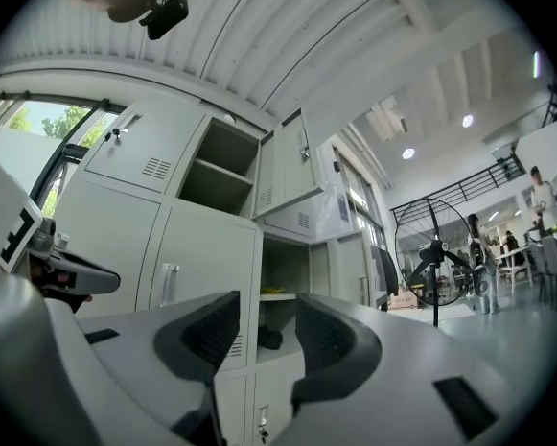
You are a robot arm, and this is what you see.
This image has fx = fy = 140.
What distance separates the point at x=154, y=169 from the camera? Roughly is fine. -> 31 cm
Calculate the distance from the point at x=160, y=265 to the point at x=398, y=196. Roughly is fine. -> 642 cm
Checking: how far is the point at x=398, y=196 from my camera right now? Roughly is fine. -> 451 cm
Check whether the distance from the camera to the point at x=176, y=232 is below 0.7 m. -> yes
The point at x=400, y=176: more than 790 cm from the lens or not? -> no
